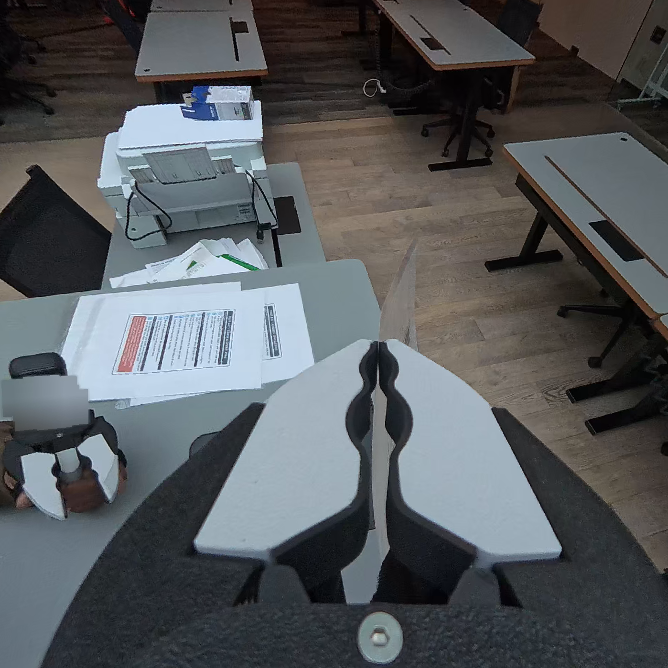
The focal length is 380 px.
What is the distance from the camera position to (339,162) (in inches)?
136.04

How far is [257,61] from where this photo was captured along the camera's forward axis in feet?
8.851

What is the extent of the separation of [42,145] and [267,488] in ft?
15.167

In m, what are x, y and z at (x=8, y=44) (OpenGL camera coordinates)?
(-2.660, 2.379, -3.855)

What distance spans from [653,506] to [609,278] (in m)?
1.045

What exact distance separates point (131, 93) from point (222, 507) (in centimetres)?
533.0

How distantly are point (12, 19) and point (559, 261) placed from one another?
709.0 cm

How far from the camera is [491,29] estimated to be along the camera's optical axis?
3157 millimetres

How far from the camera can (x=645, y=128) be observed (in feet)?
12.420

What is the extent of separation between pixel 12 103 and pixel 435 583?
5.530 meters

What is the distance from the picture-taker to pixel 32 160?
3572mm

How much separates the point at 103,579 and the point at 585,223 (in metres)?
1.929

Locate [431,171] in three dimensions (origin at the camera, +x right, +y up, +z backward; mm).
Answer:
(857, 1351, -3325)

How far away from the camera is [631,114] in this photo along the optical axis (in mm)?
3961

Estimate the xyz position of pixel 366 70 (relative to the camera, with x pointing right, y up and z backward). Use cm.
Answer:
(43.5, 302.5, -477.3)

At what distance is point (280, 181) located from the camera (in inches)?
71.97

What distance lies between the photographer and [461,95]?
3.147 meters

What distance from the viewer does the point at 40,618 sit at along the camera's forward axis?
44.3cm
